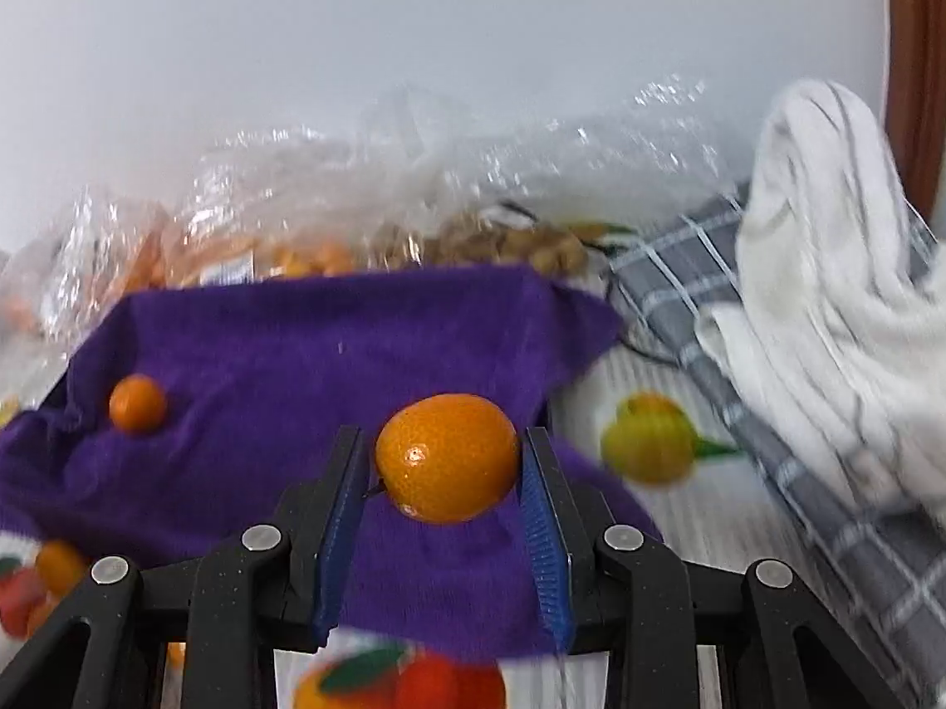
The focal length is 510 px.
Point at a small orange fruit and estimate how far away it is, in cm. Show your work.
Position in the image: (448, 456)
Endpoints: (386, 488), (511, 426)
Apparent size = √((511 - 386)² + (488 - 426)²) = 140 px
Physical size ≈ 3.1 cm
Distance from the camera = focal length × physical size / apparent size = 510 × 3.1 / 140 = 11.3 cm
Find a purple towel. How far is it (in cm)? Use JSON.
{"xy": [258, 369], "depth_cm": 32.1}
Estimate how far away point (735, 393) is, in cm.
21.9
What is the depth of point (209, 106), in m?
0.41
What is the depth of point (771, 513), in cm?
18.9
